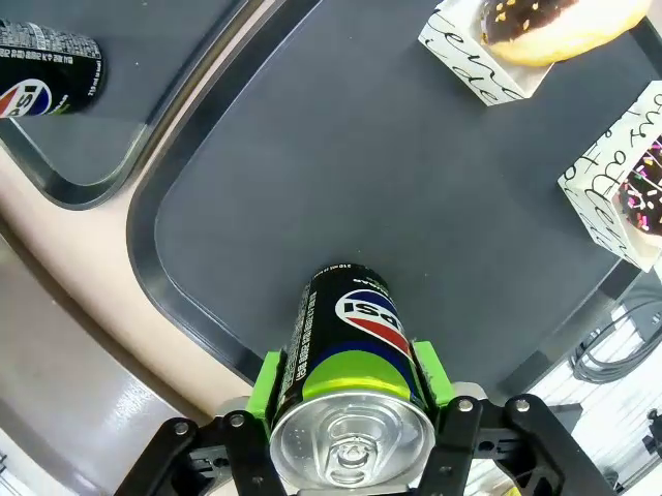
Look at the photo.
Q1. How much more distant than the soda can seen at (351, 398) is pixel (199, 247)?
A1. 11.3 cm

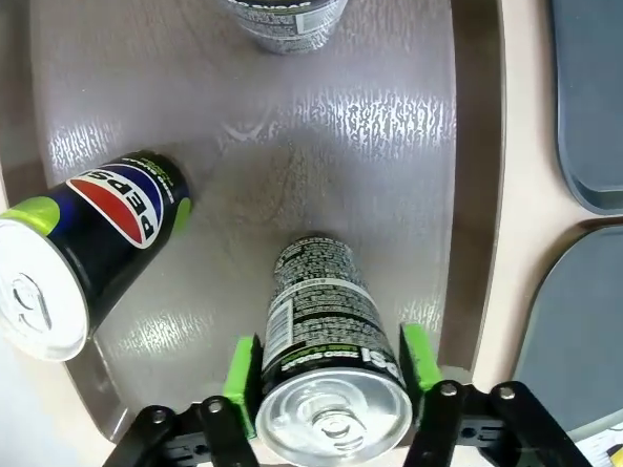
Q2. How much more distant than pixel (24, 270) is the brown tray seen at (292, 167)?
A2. 10.9 cm

